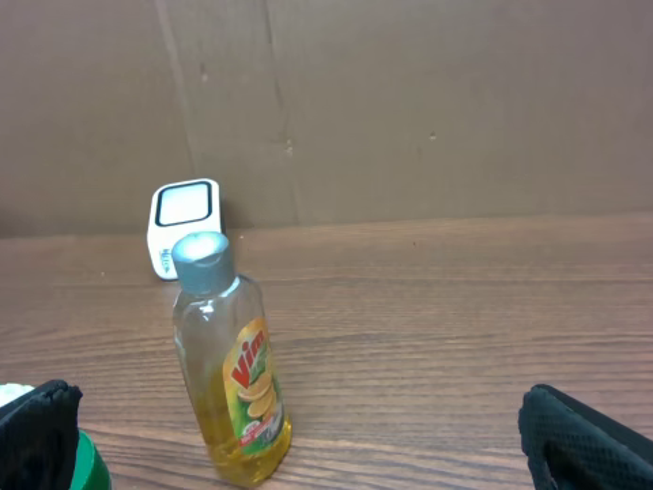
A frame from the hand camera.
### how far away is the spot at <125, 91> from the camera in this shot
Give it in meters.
The estimated depth of the spot at <125, 91> from the camera is 0.614 meters.

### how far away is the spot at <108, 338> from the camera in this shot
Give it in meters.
The estimated depth of the spot at <108, 338> from the camera is 0.446 meters.

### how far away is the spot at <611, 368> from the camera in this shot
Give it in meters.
The estimated depth of the spot at <611, 368> from the camera is 0.338 meters.

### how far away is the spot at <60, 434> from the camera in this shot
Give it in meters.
The estimated depth of the spot at <60, 434> from the camera is 0.087 meters.

